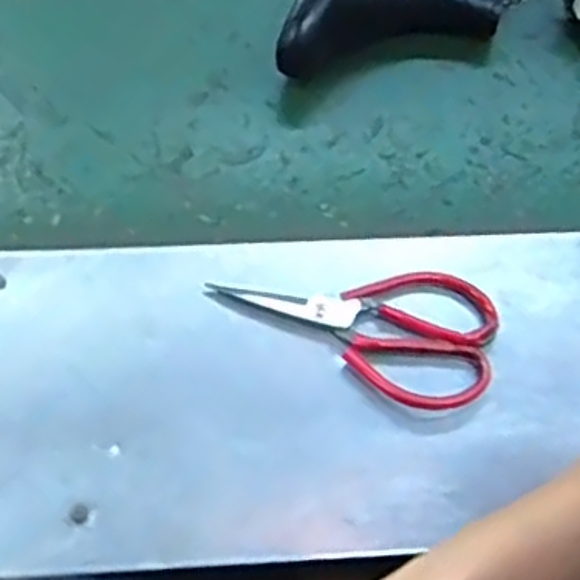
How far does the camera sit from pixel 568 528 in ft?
1.232

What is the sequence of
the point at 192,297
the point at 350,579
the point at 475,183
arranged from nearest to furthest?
the point at 350,579 < the point at 192,297 < the point at 475,183

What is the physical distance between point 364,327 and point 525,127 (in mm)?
261

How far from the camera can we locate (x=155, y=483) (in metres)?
0.606

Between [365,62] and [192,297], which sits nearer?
[192,297]

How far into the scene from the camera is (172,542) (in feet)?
1.925

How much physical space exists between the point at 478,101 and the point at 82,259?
36.2 cm

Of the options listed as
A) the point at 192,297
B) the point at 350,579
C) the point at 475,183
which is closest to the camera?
the point at 350,579

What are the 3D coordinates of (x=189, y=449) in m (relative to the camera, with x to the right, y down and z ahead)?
(-0.066, 0.105, 0.616)

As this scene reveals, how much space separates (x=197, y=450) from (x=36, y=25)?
0.436 m

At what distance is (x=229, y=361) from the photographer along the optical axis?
2.097ft

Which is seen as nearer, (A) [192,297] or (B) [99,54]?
(A) [192,297]

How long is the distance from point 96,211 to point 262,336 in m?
0.182

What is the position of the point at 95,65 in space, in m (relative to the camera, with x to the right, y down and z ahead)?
(-0.171, -0.198, 0.810)

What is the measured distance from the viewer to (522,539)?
0.369 metres

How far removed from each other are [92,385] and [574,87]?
48.9 centimetres

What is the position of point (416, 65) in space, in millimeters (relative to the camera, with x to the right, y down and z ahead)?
(113, -199, 794)

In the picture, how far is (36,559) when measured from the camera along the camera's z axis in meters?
0.579

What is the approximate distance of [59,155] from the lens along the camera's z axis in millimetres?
757

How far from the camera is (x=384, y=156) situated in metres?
0.757

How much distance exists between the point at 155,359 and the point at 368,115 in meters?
0.289

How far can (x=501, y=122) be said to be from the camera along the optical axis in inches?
30.67

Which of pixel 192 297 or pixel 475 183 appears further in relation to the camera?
pixel 475 183
